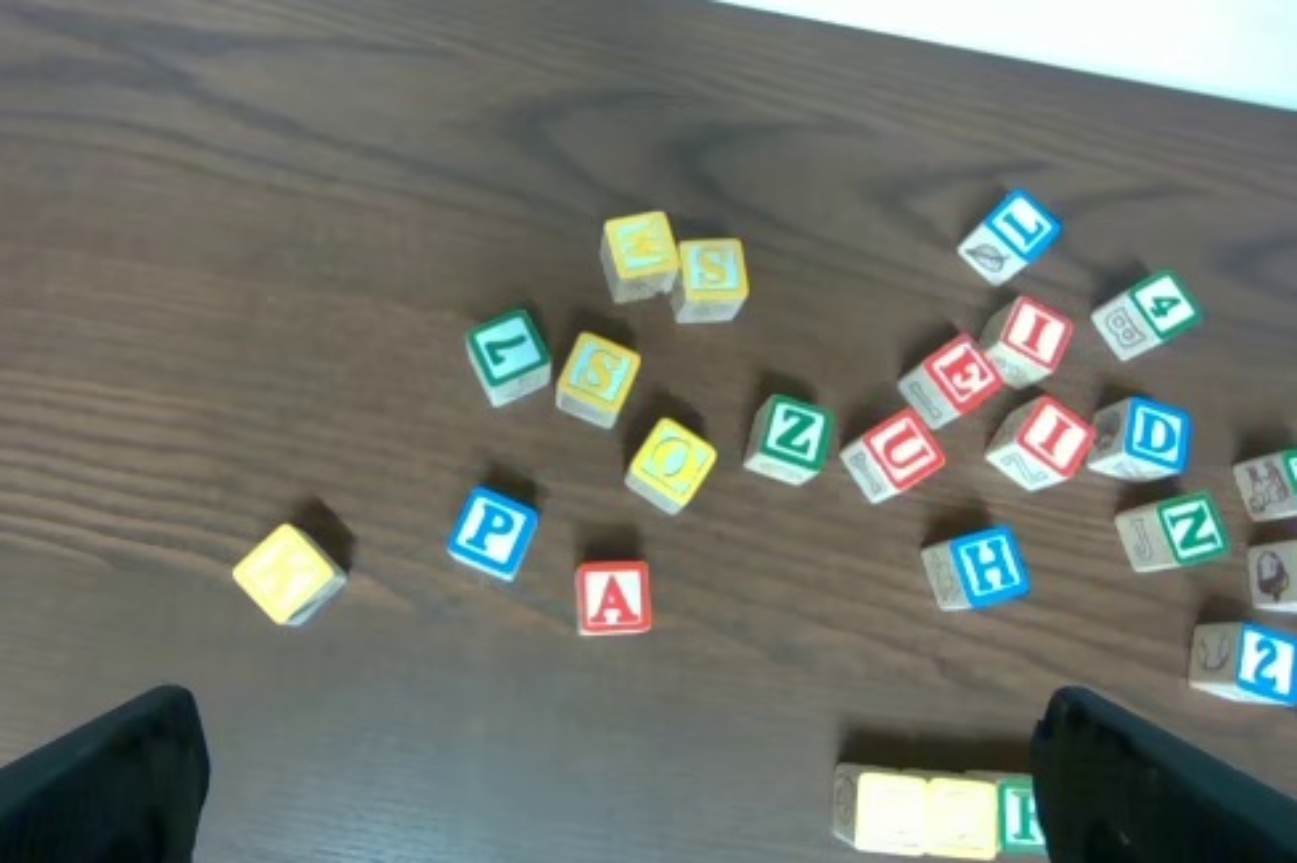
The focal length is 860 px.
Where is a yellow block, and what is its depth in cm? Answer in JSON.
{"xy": [962, 806], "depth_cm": 35.2}
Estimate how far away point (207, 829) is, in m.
0.352
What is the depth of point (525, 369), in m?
0.381
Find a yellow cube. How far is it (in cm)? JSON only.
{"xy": [292, 578], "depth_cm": 35.0}
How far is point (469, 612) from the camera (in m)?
0.383
